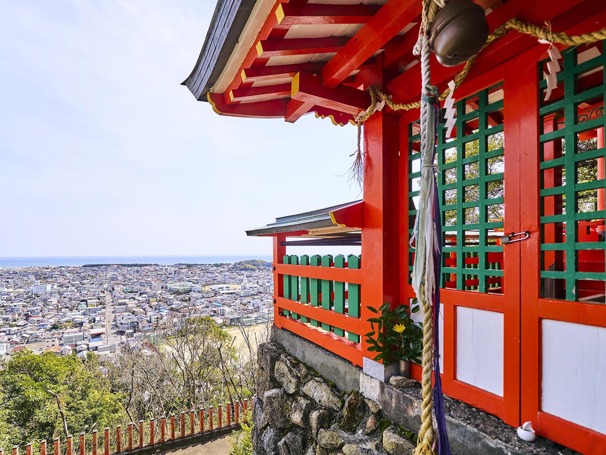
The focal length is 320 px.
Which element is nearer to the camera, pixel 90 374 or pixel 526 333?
pixel 526 333

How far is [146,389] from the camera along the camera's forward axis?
1206 centimetres

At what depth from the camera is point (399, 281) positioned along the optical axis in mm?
2496

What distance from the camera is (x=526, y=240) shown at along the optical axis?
5.62 feet

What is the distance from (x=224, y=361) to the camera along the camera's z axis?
38.3 ft

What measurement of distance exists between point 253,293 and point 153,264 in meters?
52.0

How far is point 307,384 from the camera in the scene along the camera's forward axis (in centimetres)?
306

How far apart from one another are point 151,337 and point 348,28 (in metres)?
15.8

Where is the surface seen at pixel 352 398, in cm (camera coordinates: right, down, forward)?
(39, 136, 252)

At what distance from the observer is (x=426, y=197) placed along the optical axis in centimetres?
111

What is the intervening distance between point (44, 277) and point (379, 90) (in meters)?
58.3

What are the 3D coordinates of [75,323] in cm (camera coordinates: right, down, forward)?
(-1830, 773, 2487)

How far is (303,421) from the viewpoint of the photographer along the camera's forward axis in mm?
2936

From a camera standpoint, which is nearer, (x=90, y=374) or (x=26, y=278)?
(x=90, y=374)

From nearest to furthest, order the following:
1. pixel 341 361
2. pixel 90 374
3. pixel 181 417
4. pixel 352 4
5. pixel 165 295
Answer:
pixel 352 4, pixel 341 361, pixel 181 417, pixel 90 374, pixel 165 295

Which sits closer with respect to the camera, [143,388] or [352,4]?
[352,4]

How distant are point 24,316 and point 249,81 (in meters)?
34.5

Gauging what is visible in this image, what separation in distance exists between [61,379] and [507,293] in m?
12.8

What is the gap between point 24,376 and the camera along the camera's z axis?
376 inches

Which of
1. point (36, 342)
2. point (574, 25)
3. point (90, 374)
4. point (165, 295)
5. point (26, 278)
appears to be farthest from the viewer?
point (26, 278)

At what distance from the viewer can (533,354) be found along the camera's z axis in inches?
65.0

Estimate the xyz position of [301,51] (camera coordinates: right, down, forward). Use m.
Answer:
(-0.01, -1.20, 2.16)

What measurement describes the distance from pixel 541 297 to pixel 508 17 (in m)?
1.47
